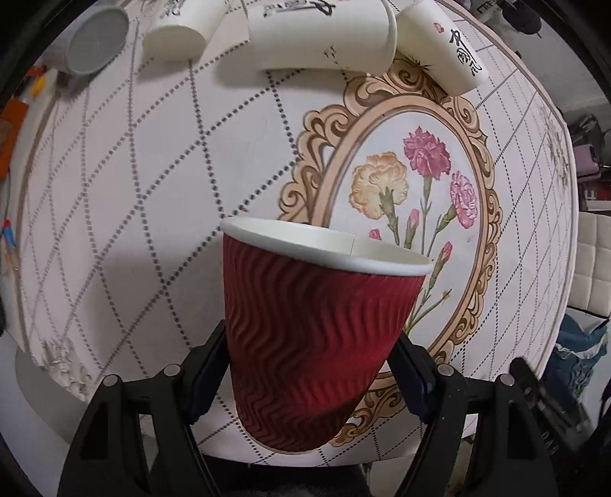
Operator: How far does the camera sit from the table at (152,190) in metres? Digits only.
Robot: 0.132
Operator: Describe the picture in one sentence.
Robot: A black gripper holds a red ripple-textured cup over a round table with a floral and dotted-diamond pattern, with several white cups lying near the far edge.
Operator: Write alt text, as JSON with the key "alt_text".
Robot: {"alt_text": "Wrist-camera view of a gripper with a red cup above a patterned round table with white cups on it"}
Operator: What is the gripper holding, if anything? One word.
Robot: Cup
